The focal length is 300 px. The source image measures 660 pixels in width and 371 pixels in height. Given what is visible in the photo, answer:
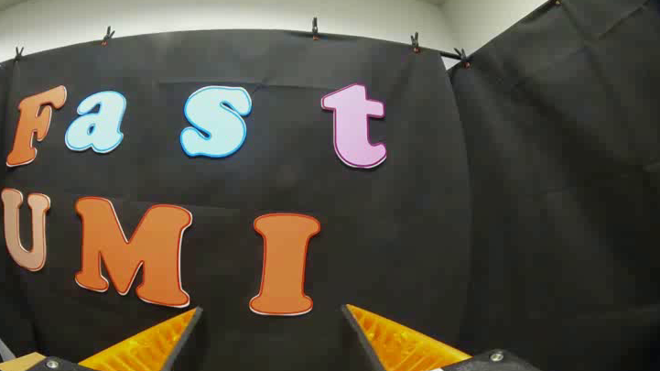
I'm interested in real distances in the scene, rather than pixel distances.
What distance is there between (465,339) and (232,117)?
1.016 meters

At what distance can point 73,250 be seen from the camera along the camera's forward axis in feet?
1.840

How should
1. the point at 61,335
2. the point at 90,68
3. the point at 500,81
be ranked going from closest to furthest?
the point at 61,335 < the point at 90,68 < the point at 500,81

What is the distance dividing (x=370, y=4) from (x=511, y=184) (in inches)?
69.10

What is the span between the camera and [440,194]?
2.765 ft

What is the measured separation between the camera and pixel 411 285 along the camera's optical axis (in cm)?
76.6

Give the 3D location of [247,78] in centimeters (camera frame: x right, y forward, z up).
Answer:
(-23.3, 79.1, 36.2)

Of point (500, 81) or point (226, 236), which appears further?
point (500, 81)

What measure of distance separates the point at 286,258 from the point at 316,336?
26.2cm

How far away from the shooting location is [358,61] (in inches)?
35.92

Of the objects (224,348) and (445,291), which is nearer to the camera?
(224,348)

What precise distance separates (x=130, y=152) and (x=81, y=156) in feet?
0.553

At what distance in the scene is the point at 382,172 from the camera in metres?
0.826

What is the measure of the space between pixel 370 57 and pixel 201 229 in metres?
0.828

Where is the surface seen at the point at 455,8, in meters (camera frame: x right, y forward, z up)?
(1.106, 1.795, 1.556)

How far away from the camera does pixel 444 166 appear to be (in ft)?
2.865

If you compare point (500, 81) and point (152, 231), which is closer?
point (152, 231)

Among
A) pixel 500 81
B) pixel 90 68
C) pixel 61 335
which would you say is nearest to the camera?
pixel 61 335

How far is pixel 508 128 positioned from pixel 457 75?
1.348 feet

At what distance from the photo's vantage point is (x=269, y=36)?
2.800 feet

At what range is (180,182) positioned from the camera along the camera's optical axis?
675 mm

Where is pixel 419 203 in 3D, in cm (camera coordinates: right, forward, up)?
(26.3, 82.6, -6.0)

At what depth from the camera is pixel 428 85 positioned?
3.173ft
